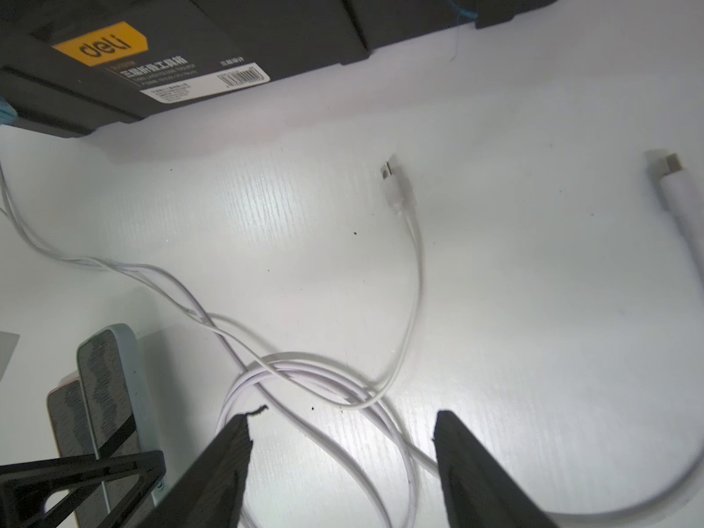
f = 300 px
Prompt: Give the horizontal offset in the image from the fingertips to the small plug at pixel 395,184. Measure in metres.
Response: Right by 0.029 m

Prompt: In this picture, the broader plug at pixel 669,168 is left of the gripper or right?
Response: Right

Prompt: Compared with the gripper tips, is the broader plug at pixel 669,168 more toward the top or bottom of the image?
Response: Top

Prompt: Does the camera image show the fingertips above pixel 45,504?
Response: Yes

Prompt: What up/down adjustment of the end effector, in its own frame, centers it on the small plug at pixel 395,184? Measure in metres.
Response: Up by 0.050 m

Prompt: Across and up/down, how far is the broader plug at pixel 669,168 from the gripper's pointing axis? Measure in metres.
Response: Right by 0.136 m and up by 0.065 m

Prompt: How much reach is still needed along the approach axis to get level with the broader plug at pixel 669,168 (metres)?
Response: Roughly 0.066 m

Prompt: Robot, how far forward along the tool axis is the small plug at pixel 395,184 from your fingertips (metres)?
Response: Roughly 0.105 m

